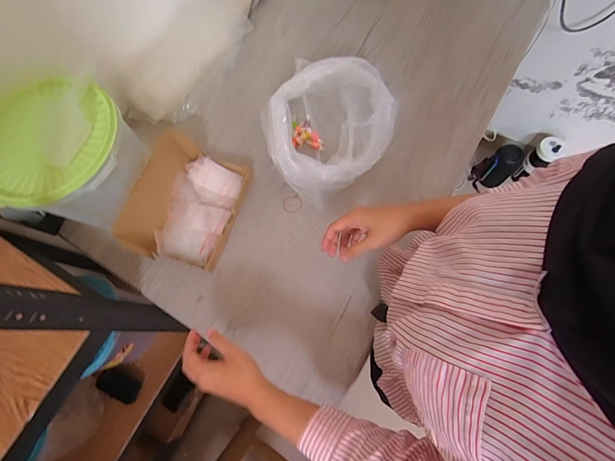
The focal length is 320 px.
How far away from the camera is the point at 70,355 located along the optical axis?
0.472 m

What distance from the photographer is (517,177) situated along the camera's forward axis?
4.235 ft

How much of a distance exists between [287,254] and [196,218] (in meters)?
0.181

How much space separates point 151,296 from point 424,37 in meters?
0.782

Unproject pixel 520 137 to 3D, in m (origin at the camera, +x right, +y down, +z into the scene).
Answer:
(0.847, -0.369, 1.281)

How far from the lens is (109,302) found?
0.530 metres

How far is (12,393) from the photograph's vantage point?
46.7 cm

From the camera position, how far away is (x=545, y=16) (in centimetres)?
70.6

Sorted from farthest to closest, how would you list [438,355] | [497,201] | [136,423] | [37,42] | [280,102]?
[136,423] > [37,42] > [280,102] > [497,201] > [438,355]

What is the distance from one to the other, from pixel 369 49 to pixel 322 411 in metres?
0.699

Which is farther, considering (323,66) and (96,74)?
(96,74)

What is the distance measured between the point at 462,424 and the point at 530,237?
0.174 metres

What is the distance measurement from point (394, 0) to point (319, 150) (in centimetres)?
42.2

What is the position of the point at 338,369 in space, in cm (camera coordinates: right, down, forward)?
(4.9, 21.8, 50.5)

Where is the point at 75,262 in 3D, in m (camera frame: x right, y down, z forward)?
(-0.538, 0.074, 0.747)

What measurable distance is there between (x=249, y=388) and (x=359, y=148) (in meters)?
0.435

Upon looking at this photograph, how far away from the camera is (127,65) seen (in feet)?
2.226

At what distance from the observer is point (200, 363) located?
0.400 metres

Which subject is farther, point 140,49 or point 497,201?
point 140,49

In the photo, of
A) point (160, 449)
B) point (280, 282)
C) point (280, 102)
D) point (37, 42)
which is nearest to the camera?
point (280, 102)

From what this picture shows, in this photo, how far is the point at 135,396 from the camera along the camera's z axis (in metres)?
0.792

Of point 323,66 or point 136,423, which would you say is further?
point 136,423

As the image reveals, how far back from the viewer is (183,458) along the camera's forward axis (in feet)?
3.537
